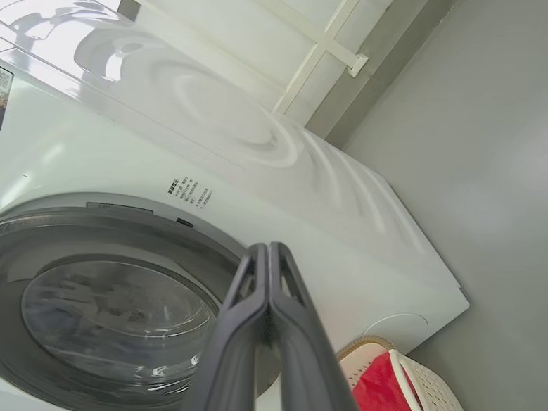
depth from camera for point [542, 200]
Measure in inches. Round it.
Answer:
about 21 in
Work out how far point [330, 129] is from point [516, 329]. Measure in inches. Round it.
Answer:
about 32 in
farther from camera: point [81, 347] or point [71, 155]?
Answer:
point [81, 347]
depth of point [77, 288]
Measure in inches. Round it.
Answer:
about 19 in
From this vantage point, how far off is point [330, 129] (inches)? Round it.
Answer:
about 45 in
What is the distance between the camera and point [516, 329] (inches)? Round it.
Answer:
about 19 in
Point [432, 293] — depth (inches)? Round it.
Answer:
about 20 in
